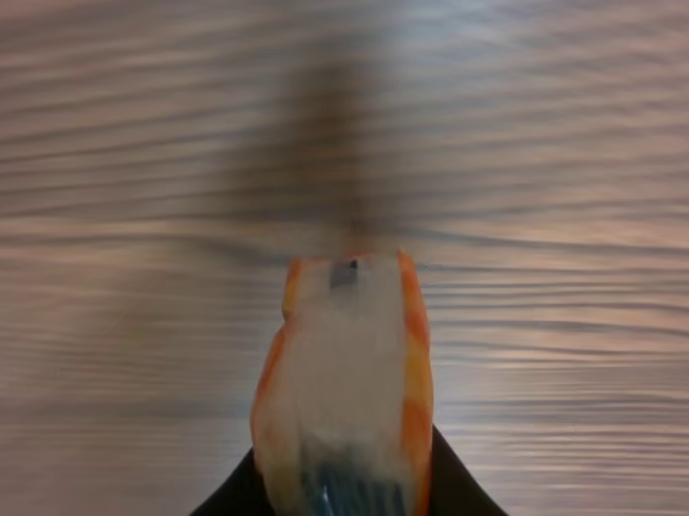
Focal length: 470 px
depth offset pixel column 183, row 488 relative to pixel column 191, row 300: 0.030 m.
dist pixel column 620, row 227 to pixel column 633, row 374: 0.062 m.
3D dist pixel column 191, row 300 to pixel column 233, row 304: 0.015 m.
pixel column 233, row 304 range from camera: 0.173 m.
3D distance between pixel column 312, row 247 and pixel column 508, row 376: 0.091 m.
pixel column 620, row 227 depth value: 0.159 m.
